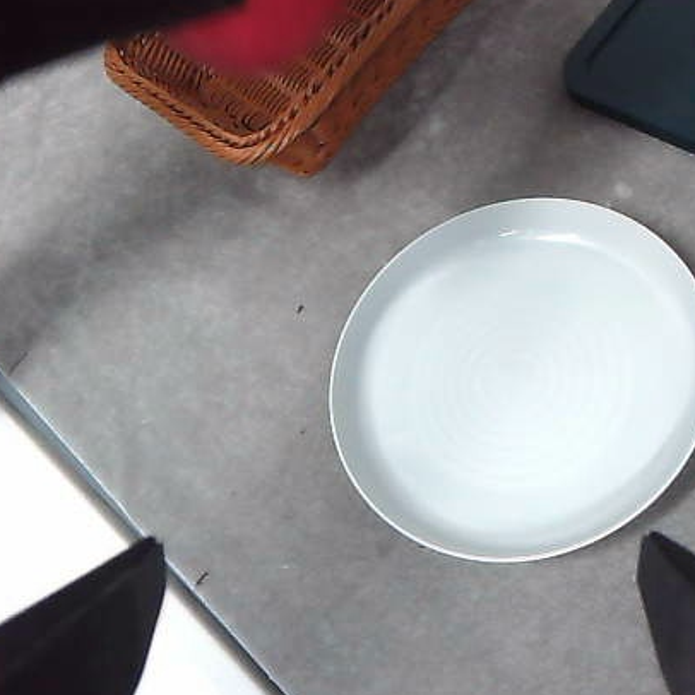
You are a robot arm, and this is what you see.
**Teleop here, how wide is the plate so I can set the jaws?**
18.4cm

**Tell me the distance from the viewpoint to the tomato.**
26.4cm

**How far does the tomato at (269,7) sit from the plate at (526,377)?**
19.9cm

